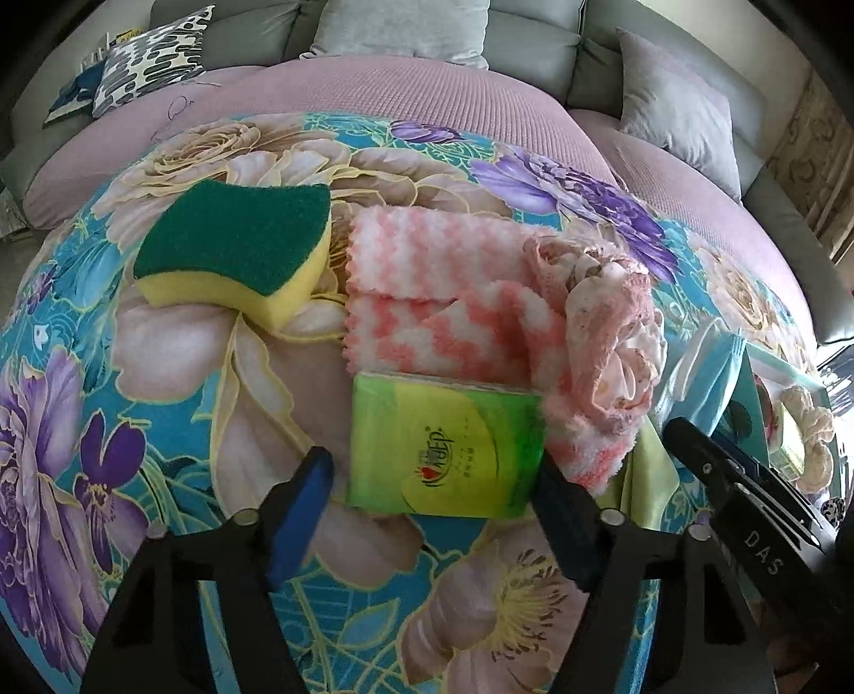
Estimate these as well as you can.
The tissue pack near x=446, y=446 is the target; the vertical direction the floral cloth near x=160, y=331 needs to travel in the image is down.
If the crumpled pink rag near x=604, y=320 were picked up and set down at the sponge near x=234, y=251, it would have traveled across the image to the left.
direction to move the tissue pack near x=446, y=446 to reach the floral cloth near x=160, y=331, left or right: left
